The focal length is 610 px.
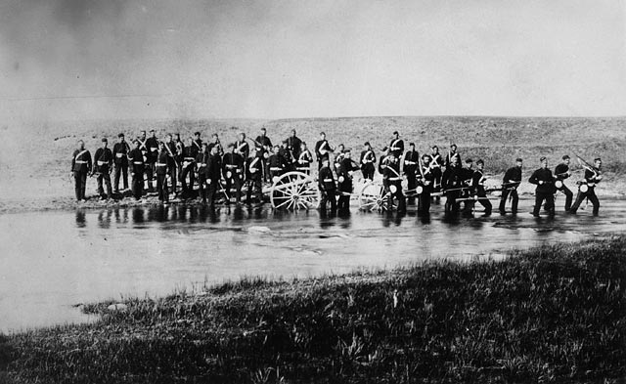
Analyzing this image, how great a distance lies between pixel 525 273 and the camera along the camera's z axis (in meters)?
9.22

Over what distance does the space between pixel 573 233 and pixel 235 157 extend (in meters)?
10.6

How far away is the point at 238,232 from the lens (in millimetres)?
14289

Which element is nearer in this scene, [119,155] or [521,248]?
[521,248]

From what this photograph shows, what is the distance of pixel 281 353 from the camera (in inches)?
245

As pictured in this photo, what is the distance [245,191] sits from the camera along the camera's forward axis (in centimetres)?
2238

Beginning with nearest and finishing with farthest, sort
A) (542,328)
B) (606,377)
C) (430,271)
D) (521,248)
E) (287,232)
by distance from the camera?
1. (606,377)
2. (542,328)
3. (430,271)
4. (521,248)
5. (287,232)

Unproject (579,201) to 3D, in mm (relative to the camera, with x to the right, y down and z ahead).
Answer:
(7886, 289, 17984)

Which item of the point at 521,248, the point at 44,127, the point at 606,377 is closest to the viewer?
the point at 606,377

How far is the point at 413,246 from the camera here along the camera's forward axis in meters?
12.3

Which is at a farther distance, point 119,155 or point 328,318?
point 119,155

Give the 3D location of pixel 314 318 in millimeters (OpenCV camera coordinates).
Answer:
(17, 1477, 7117)

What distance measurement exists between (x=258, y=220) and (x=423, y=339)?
10.0 metres

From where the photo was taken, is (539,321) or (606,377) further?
(539,321)

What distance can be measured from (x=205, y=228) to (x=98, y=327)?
8.14m

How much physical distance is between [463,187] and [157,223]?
911 cm

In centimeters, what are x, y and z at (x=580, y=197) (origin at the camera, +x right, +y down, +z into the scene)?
(787, 17, 1788)

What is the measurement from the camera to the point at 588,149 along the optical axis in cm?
3825

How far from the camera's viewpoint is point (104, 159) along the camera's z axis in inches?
788

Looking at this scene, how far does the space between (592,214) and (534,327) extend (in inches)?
483

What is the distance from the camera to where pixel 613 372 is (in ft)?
20.5

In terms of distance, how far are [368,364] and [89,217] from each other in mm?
12591

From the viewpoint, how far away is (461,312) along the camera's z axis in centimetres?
757
